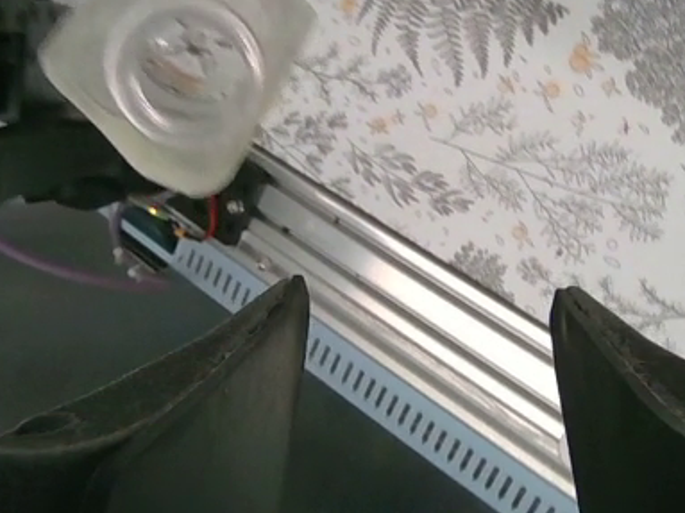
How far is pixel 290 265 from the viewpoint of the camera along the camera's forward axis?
0.57 m

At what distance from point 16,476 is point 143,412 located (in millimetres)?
33

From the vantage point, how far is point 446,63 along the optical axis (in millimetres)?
480

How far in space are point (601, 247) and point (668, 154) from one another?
71 mm

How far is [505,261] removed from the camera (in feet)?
1.54

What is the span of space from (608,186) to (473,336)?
0.460 feet

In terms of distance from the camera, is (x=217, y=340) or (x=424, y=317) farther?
(x=424, y=317)

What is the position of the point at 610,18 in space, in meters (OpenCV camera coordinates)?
(0.168, -0.150, 0.415)

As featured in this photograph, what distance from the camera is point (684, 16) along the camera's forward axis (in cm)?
39.1

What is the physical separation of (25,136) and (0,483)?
19.1 cm

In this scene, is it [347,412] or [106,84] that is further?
[347,412]

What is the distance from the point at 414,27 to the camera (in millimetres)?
490

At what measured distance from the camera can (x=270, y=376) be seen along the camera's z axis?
119 mm

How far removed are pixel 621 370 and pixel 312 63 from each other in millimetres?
482

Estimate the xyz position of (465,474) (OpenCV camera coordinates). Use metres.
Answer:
(0.088, 0.153, 0.499)

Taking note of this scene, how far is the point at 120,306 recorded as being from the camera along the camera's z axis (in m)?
0.68

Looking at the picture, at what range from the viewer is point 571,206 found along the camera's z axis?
0.44 m

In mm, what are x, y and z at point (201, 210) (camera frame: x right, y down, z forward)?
(-115, -40, 604)

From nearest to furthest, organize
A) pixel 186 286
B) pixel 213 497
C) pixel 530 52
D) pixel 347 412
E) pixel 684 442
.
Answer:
pixel 684 442 < pixel 213 497 < pixel 530 52 < pixel 347 412 < pixel 186 286

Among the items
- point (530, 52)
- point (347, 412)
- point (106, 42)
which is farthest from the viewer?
point (347, 412)

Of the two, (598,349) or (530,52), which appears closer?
(598,349)

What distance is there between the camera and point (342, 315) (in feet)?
1.79

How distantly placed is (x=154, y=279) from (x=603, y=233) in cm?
39.4
